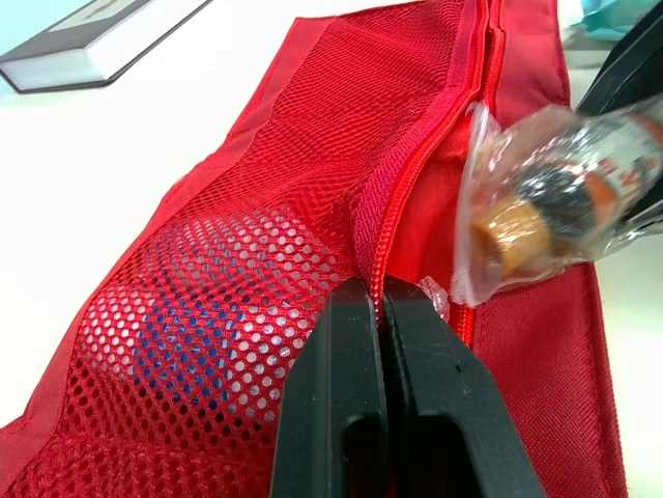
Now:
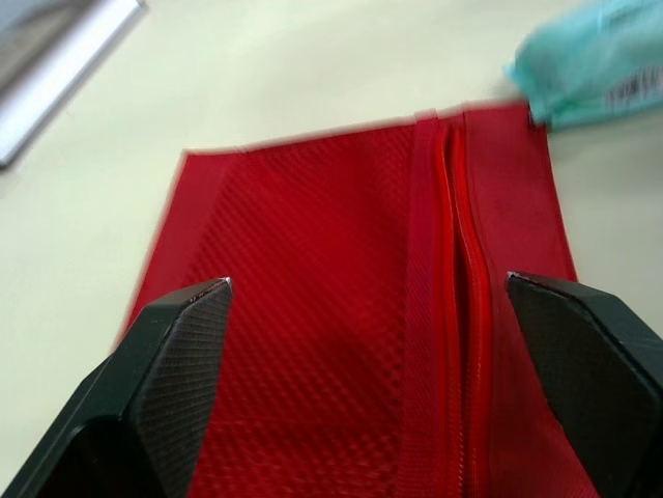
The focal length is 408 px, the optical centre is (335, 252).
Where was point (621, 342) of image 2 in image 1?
on the gripper
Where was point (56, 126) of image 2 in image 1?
[143, 55]
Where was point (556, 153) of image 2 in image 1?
hidden
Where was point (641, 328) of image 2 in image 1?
on the gripper
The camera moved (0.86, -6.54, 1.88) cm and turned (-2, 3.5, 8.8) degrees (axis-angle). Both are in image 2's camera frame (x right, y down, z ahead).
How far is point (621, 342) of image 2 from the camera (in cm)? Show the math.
In image 1: it moves with the camera, so can't triangulate
Depth by eye ≈ 6.3 cm
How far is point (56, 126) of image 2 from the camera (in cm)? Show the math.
In image 1: (143, 55)
Lens distortion: small
Corrected for the turn = (143, 55) rotated by (2, -3.5, -8.8) degrees = (77, 66)
Disparity in y = 66 - 126 = -60 px
Pixels from centre = 66 - 252 = -186 px
Depth = (focal length × move down - pixels from centre × move ahead) / disparity = (408 × (-6.54) - (-186) × 1.88) / (-60) = (-2668.32 - (-349.68)) / (-60) = -2318.64 / (-60) = 38.6 cm
